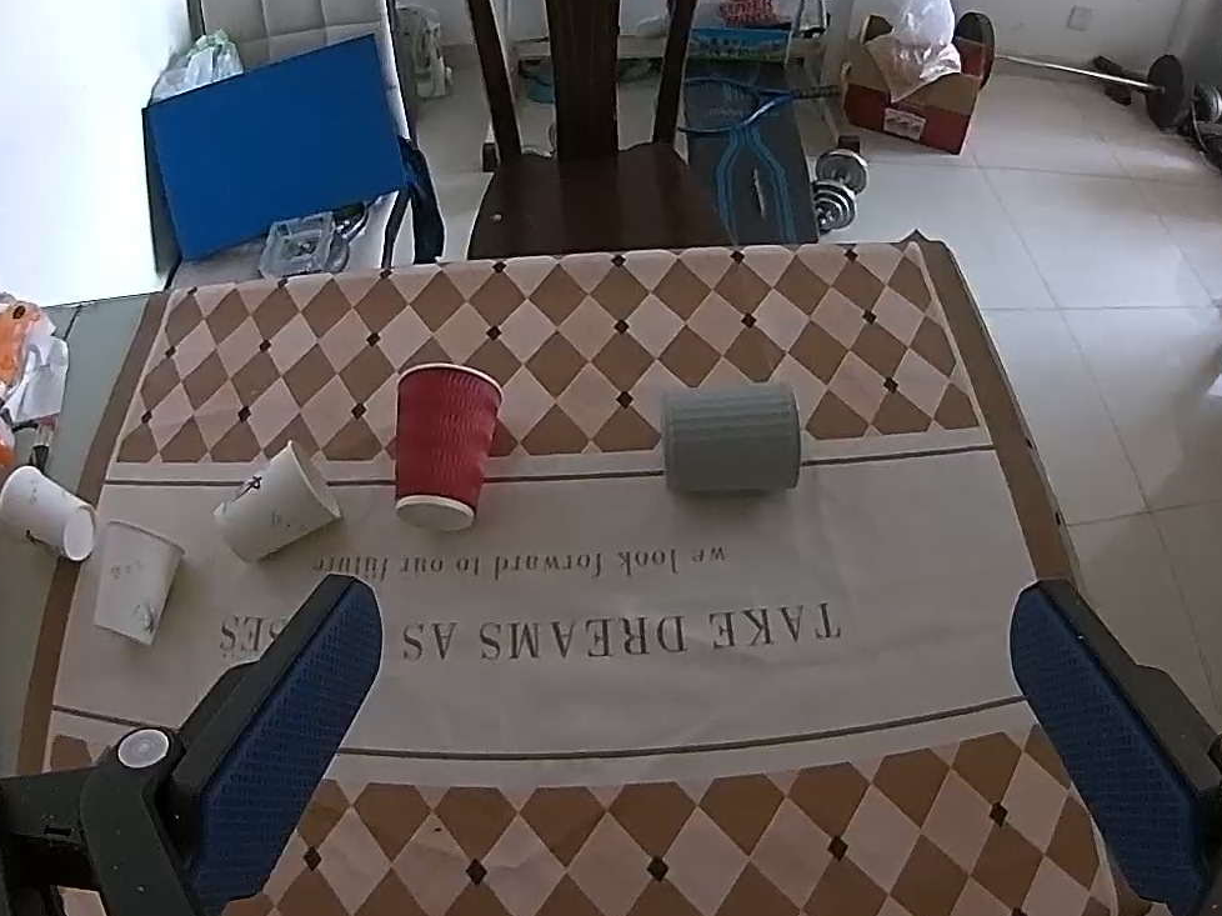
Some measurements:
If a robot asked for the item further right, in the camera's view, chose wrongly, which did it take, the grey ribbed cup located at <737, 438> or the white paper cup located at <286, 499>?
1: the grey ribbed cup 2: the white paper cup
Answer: 2
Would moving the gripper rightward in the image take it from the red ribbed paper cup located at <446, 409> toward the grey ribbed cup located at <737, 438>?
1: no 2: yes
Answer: 2
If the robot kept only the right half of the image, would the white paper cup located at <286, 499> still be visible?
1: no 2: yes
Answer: 1
